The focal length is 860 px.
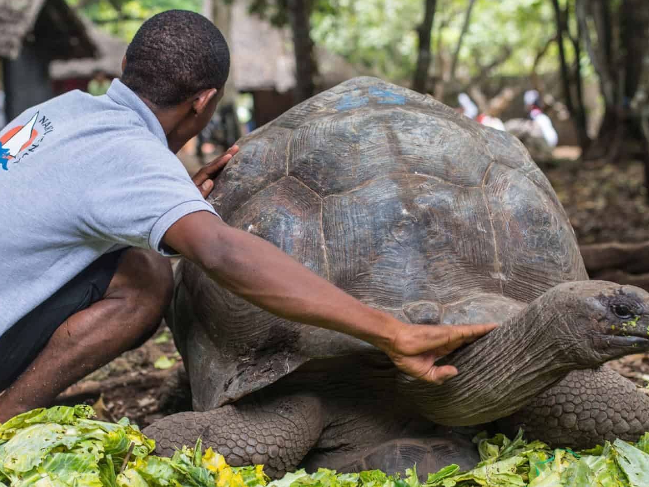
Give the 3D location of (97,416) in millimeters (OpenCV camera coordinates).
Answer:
(-849, 649, 3166)

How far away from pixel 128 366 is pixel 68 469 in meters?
2.06

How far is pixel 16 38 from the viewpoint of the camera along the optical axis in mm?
9551

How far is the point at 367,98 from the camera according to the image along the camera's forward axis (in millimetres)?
2977

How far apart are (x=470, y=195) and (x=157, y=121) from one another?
97 cm

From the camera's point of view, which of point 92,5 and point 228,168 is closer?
point 228,168

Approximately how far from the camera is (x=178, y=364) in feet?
13.4

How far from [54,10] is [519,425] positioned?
10574mm

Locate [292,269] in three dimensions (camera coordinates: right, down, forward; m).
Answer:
(-0.08, 0.06, 2.11)

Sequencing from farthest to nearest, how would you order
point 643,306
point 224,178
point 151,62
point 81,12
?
point 81,12, point 224,178, point 151,62, point 643,306

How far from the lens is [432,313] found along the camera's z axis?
7.59 feet

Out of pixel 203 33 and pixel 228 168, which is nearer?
pixel 203 33

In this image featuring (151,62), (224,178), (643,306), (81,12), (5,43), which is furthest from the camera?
(81,12)

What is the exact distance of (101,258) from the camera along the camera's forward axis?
2651mm

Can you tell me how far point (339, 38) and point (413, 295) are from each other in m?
24.4

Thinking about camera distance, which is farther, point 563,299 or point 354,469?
point 354,469

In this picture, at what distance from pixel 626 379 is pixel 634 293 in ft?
2.49

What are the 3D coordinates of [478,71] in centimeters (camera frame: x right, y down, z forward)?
(492, -550, 2786)

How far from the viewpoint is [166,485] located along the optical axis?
2.14m

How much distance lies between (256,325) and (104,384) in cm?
144

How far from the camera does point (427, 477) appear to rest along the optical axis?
2.41 metres

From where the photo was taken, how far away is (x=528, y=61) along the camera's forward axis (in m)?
31.8

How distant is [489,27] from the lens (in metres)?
26.5
